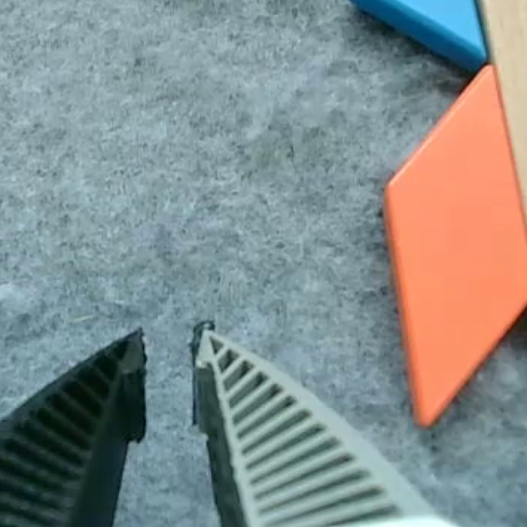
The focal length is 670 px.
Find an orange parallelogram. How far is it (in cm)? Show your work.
Position in the image: (460, 253)
Edges: (392, 255), (526, 235)
Size in the image = sqrt((526 - 392)^2 + (255 - 235)^2) = 135 px
True size: about 2.5 cm
Distance = focal length * true size / size in the image = 670 * 2.5 / 135 = 12.4 cm
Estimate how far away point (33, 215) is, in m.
0.162
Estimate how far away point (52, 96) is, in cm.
16.8
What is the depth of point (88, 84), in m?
0.167
